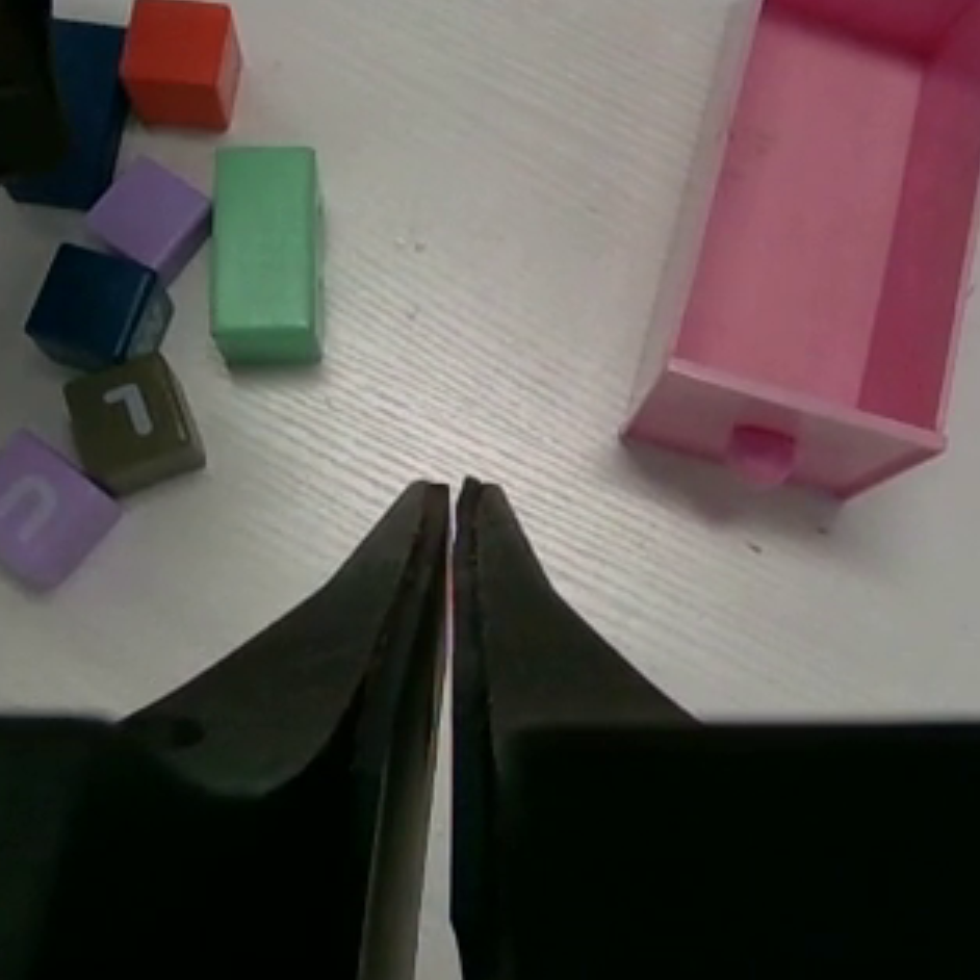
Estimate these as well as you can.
Should the robot plan a narrower path for the green block @ x=266, y=288 than for the pink tray @ x=800, y=351? Yes
Standing equally far from each, which of the pink tray @ x=800, y=351 or the green block @ x=266, y=288 would call for the shorter focal length to fill the shot? The pink tray
If the camera image is displayed rotated a half-turn, which side, right or left, would the green block @ x=266, y=288 be on relative to the lilac block @ x=39, y=516? Left
If you cropped inward from the left edge of this photo, which would be cut off first, the lilac block @ x=39, y=516 or the green block @ x=266, y=288? The lilac block
